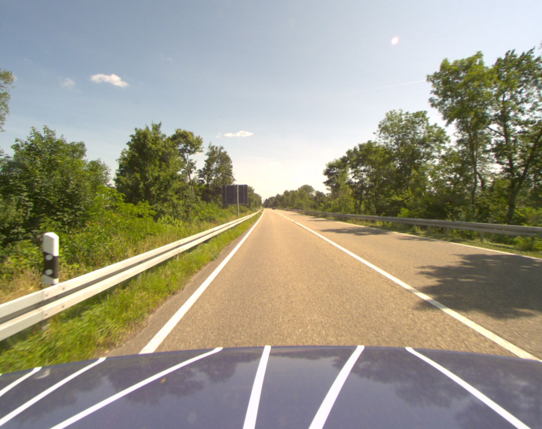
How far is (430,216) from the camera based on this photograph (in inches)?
738

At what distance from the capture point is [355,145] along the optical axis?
151 feet

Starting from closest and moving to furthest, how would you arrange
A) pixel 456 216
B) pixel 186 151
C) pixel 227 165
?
1. pixel 456 216
2. pixel 186 151
3. pixel 227 165

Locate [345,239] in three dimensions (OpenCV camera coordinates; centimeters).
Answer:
(355, 119, 1329)

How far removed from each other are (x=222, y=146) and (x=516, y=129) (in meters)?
36.4

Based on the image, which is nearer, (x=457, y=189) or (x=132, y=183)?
(x=457, y=189)

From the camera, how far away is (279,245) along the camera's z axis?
38.2 ft

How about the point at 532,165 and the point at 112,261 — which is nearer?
the point at 112,261

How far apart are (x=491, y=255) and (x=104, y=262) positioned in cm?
1157

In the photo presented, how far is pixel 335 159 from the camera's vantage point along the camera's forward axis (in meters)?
54.4

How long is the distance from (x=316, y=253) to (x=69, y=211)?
9768mm

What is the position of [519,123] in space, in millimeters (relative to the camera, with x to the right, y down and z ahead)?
(16935, -6208, 18832)

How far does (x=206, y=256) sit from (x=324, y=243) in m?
5.69

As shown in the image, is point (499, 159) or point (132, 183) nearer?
point (499, 159)

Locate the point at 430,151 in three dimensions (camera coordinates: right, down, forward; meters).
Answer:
(17.43, -6.86, 30.16)

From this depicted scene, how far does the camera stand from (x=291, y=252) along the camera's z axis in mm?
10114

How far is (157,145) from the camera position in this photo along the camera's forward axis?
2270cm

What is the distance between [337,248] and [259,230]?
9.24 metres

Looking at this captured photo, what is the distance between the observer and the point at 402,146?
30.4 metres

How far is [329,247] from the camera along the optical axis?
11.1m

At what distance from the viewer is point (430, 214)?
2059 cm

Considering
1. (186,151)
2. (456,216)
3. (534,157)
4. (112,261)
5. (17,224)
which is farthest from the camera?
(186,151)

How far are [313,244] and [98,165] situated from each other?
1704 cm
